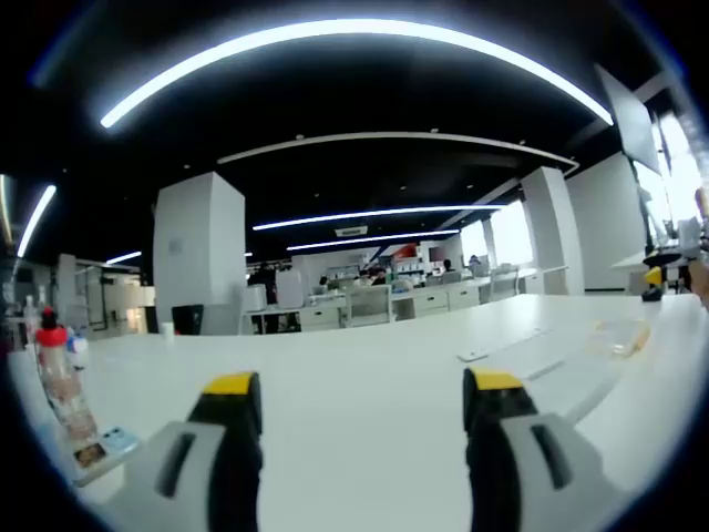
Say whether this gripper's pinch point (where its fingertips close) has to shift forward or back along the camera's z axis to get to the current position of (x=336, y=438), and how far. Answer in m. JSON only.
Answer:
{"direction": "forward", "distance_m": 0.105}

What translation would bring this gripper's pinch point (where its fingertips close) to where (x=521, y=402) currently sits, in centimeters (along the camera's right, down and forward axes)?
(6.1, -0.1, -6.6)

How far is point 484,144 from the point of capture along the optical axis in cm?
306.5

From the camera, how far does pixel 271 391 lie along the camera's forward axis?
374mm

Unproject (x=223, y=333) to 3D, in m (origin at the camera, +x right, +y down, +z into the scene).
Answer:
(-0.907, 0.441, 1.330)

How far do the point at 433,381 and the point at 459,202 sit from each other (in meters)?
6.05

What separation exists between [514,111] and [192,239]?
4700 millimetres

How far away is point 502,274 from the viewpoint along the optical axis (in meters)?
2.73

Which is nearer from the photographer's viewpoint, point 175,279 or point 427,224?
point 175,279

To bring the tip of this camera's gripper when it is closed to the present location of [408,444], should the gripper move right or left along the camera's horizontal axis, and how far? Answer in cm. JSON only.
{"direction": "right", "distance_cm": 5.8}

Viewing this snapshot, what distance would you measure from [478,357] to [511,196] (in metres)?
6.28

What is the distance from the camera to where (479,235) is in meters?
5.81

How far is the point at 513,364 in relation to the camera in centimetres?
34.7

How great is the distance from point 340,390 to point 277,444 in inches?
7.10

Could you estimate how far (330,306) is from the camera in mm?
2430

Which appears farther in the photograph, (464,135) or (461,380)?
(464,135)

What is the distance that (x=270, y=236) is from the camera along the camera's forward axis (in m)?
5.44

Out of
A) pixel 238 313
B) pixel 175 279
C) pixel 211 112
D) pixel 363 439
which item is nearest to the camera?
pixel 363 439

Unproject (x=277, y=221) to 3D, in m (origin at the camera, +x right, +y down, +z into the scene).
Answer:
(-1.859, -1.050, 5.054)

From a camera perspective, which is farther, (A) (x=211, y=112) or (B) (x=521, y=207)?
(B) (x=521, y=207)

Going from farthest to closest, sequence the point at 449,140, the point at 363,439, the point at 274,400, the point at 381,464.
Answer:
1. the point at 449,140
2. the point at 274,400
3. the point at 363,439
4. the point at 381,464

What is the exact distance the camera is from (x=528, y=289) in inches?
104.41

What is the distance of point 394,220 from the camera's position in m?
5.59

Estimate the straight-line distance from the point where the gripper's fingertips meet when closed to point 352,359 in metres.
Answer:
0.47

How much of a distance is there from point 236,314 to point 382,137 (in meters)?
2.82

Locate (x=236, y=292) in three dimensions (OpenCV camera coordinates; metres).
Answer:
(-1.793, 0.366, 3.085)

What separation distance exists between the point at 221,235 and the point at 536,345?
340.8 centimetres
